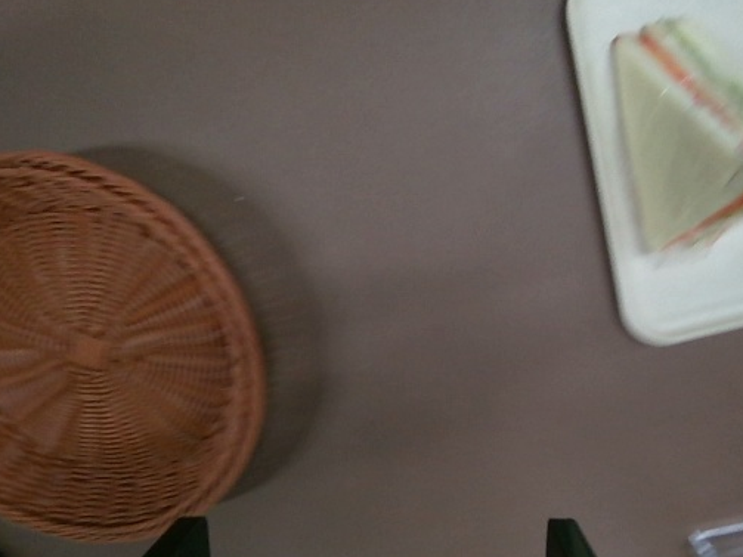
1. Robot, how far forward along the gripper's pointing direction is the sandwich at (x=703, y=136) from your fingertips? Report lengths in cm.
17.9
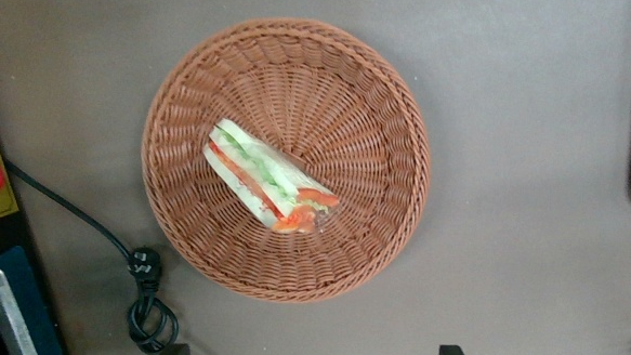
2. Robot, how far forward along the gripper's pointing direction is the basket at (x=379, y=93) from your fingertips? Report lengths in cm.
28.5
